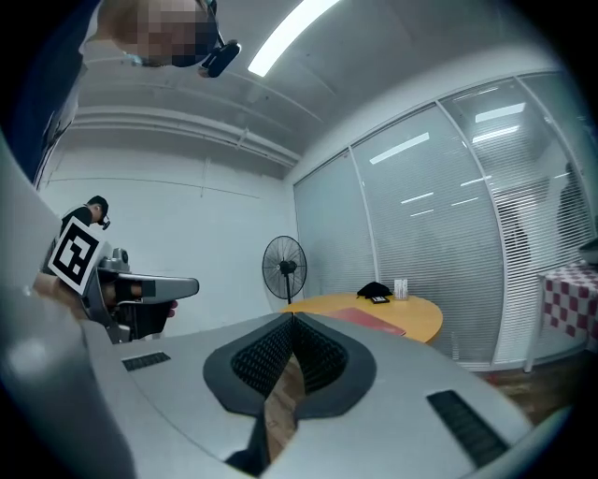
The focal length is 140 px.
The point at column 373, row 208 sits 1.241 meters from the camera.
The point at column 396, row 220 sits 1.077 meters from the camera.
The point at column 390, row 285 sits 1.094 meters from the camera.
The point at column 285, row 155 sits 1.976 meters from the camera.
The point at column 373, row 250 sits 1.230 meters from the camera.
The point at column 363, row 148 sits 1.293 meters from the camera.
